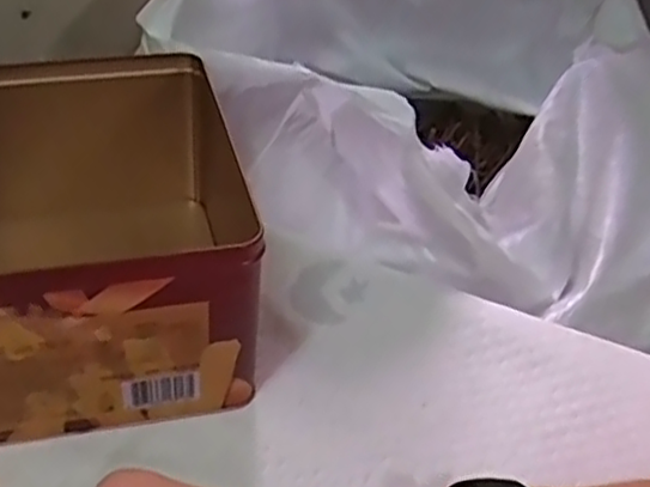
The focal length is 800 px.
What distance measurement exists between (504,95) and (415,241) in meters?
0.299

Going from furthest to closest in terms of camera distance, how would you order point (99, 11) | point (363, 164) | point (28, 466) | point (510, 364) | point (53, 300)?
point (99, 11)
point (363, 164)
point (510, 364)
point (28, 466)
point (53, 300)

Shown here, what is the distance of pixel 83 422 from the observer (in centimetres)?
41.4

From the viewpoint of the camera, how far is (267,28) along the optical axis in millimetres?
808

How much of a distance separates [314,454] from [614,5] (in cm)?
61.7

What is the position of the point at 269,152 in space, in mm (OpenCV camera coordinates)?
(-39, -63, 560)

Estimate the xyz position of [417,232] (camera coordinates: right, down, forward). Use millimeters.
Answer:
(63, -7, 557)

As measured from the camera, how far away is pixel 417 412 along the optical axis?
0.453 meters

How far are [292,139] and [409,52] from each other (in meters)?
0.321

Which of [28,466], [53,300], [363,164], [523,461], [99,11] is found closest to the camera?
[53,300]

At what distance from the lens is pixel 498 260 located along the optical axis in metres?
0.566

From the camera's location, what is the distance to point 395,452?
0.425m

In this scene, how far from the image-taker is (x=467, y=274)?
0.571 metres

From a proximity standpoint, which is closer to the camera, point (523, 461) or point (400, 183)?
point (523, 461)

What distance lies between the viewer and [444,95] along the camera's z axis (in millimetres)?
836

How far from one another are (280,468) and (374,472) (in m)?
0.048

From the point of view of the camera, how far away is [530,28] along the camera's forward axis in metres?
0.805

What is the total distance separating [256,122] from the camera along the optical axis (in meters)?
0.571

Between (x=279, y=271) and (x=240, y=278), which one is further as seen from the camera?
(x=279, y=271)

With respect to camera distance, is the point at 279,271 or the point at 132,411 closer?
the point at 132,411

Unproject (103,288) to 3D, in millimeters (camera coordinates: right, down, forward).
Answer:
(-99, 20, 351)

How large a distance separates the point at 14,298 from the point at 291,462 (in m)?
0.167

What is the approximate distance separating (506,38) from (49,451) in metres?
0.598
